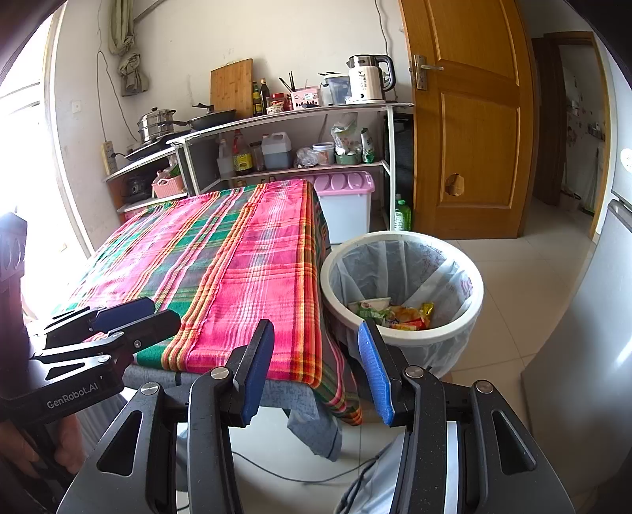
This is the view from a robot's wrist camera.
(1) Going by depth from the camera, is pixel column 267, row 397 the nearer one relative to pixel column 120, row 344?
Solution: No.
(2) Say whether pixel column 207, row 362 sits closer to the lens than pixel column 331, row 152 does.
Solution: Yes.
(3) Which is the closer of the two, pixel column 465, row 356 or pixel column 410, row 418? Tell me briefly.
Solution: Pixel column 410, row 418 is closest.
(4) What's the depth to pixel column 268, row 143? Roughly is fine. Tell me briefly.
Solution: I'd say 1.25 metres.
(5) what's the real distance pixel column 268, row 143 to pixel column 410, row 418
Roughly is fine. Tell me briefly.
Solution: I get 1.43 metres.
